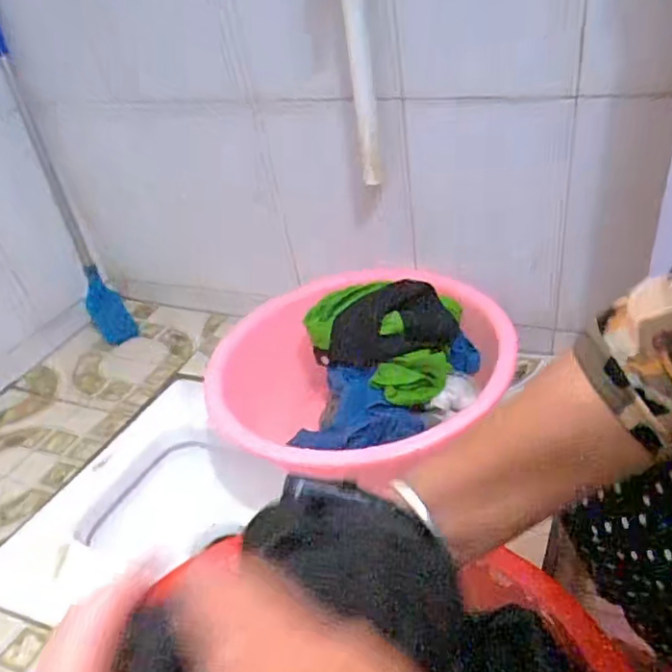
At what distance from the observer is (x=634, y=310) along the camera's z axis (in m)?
0.316

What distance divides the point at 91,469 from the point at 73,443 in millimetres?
97

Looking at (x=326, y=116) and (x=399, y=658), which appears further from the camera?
(x=326, y=116)

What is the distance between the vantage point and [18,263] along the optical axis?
1084 millimetres

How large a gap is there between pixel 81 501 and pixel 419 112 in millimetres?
648

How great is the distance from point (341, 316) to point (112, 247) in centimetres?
53.0

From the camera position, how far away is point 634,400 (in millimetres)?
295

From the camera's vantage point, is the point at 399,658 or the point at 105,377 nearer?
the point at 399,658

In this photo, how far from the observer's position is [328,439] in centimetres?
71.0

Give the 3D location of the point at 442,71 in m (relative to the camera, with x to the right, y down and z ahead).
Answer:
(0.126, -0.301, 0.714)

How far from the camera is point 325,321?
0.778m

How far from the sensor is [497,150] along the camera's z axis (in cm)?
79.5

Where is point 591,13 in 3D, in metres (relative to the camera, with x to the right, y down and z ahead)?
(0.263, -0.326, 0.624)

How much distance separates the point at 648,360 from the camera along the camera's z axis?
300mm

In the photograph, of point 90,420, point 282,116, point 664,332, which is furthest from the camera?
point 90,420

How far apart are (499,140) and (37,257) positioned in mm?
785

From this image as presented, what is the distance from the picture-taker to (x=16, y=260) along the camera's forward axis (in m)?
1.080

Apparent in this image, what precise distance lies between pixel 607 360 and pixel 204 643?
0.257m

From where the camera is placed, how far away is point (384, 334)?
742 millimetres

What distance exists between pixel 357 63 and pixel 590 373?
0.534 metres

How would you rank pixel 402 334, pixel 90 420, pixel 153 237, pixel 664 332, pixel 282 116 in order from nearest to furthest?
pixel 664 332, pixel 402 334, pixel 282 116, pixel 90 420, pixel 153 237

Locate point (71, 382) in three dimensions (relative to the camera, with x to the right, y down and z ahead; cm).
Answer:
(-42.7, 8.1, 101.4)

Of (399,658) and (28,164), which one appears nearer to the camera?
(399,658)
